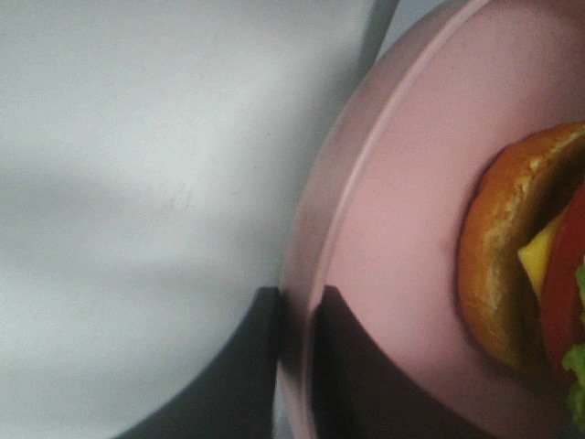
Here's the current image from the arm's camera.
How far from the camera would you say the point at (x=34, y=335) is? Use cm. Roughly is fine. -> The depth is 17 cm.
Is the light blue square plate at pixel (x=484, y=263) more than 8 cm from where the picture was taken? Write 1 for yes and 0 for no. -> I don't see a light blue square plate.
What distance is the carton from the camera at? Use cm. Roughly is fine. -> I can't answer that: there isn't a carton in the photo.
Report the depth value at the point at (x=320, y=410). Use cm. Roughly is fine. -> Roughly 9 cm from the viewpoint.
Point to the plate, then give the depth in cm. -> (x=402, y=183), 15 cm
